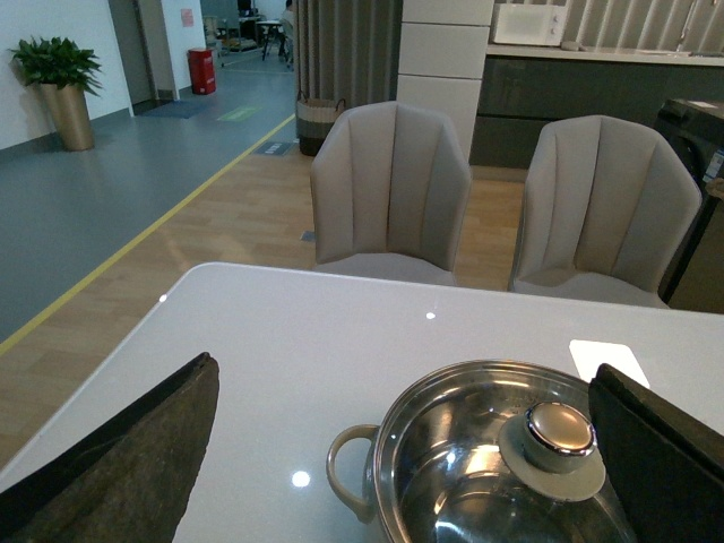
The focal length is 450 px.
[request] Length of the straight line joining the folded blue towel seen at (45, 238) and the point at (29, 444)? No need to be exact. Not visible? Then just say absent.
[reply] absent
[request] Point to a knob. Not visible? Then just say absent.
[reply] (558, 430)
